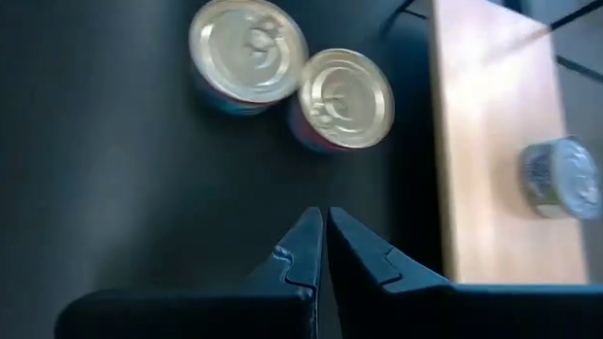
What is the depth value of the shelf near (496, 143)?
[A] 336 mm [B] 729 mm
A
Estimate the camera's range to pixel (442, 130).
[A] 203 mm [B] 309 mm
B
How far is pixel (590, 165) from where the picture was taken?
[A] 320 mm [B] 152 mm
A
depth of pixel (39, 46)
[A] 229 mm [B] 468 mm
A
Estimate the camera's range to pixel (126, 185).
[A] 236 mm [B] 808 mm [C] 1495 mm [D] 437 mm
A
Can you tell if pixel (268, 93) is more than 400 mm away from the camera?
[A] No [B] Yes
A
